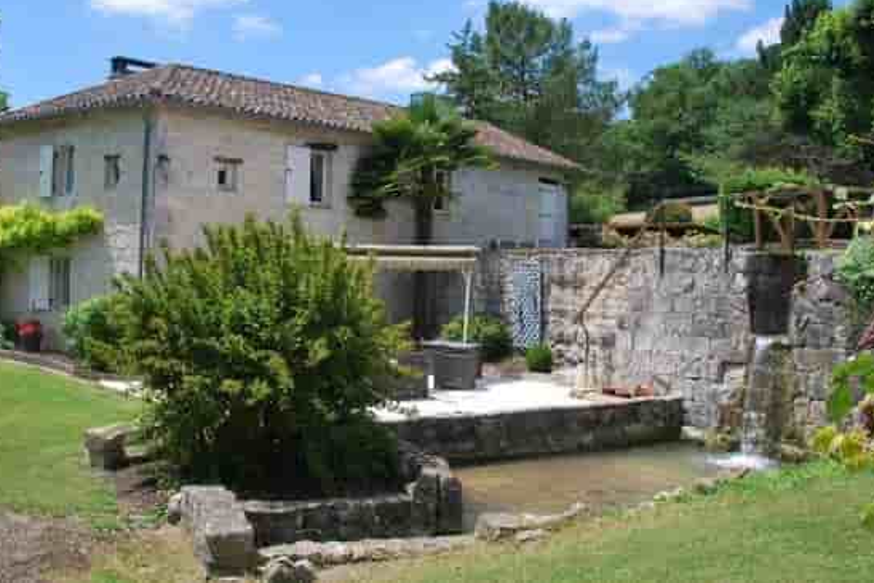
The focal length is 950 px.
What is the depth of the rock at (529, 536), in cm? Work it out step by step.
Edges: (514, 538), (549, 533)
Real size ≈ 29.6 cm
Size in pixels = √((549 - 514)² + (538 - 533)²) = 35 px
Distance = focal length · real size / size in pixels = 950 · 29.6 / 35 = 803.4 cm
